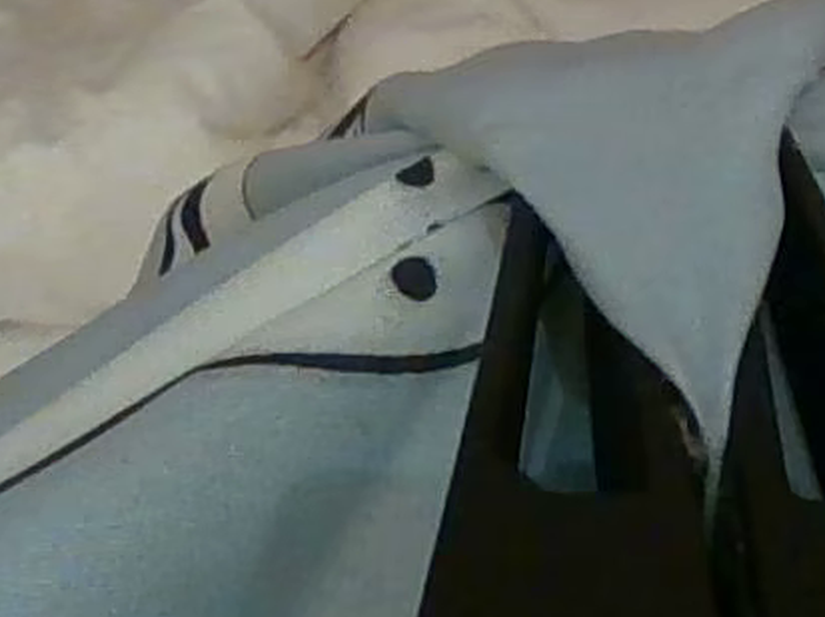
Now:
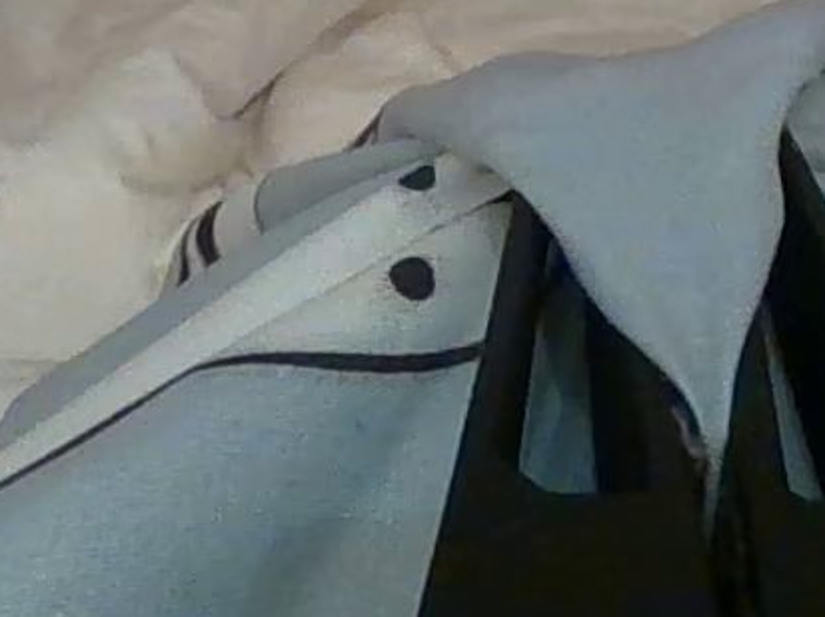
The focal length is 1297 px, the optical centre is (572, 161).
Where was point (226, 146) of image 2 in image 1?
[298, 89]
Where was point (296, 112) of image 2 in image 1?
[366, 54]
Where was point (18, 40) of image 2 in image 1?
out of view
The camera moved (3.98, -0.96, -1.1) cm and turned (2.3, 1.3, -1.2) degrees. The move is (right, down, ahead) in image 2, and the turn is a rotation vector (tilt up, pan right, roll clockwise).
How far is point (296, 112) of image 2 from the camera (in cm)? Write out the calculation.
Match in image 1: (366, 54)
Lens distortion: small
Without the rotation = (366, 54) rotated by (-2.3, -1.3, 1.2) degrees = (338, 101)
Disparity in x = 338 - 296 = 42 px
Pixels from centre = 338 - 572 = -234 px
Depth = (focal length * move right - pixels from centre * move ahead) / disparity = (1297 * 3.98 - (-234) * (-1.1)) / 42 = (5162.06 - 257.4) / 42 = 4904.66 / 42 = 116.8 cm
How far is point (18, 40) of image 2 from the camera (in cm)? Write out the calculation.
Match in image 1: out of view, so can't triangulate
Depth by eye: about 118.6 cm
